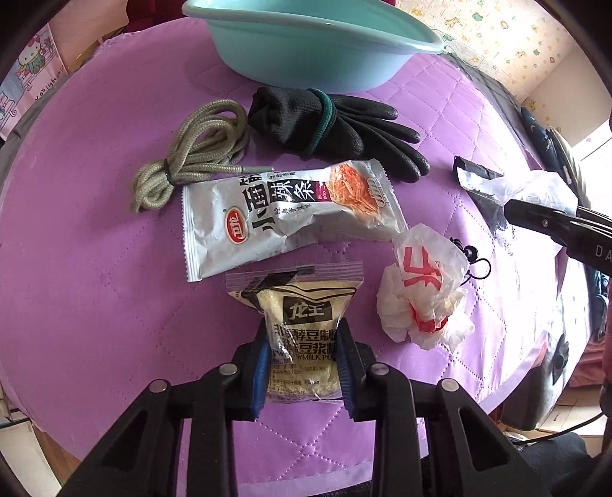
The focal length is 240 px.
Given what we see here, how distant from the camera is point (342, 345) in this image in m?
0.10

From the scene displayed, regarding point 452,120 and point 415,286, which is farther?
point 452,120

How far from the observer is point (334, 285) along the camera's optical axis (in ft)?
0.41

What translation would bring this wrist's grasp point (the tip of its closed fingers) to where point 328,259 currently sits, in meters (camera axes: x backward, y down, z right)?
(-0.023, -0.038, 0.018)

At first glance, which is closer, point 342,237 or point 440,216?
point 342,237

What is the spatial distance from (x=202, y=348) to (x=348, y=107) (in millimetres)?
203

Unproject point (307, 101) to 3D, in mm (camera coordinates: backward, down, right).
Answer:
(-131, -110, 4)

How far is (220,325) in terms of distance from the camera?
134 mm

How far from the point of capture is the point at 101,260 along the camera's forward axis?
126 mm

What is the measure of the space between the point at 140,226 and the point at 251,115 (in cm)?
11.7

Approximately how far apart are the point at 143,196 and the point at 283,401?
140mm

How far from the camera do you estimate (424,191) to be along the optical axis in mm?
176

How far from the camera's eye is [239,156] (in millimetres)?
154

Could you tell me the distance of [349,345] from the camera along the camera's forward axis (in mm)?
94

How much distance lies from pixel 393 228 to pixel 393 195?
0.03 metres

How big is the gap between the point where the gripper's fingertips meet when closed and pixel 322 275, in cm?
3.1

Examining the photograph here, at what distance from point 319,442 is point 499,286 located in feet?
0.68

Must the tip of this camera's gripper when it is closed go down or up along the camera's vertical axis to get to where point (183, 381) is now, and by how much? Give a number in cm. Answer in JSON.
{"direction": "down", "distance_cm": 3.8}

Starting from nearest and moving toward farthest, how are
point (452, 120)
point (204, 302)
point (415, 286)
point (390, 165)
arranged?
point (415, 286), point (204, 302), point (390, 165), point (452, 120)

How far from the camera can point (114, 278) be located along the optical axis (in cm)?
12.6

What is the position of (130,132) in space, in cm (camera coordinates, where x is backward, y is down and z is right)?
(-15.0, -12.4, -16.1)

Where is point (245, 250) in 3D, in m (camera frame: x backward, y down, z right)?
(-0.126, -0.008, -0.031)

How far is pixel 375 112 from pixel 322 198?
0.10 m

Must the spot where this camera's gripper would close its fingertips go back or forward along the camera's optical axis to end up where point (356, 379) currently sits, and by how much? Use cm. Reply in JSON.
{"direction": "back", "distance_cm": 5.5}

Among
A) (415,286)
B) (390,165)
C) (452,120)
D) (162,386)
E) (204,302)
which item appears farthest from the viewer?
(452,120)

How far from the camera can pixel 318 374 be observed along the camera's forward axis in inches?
4.08

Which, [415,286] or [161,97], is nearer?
[415,286]
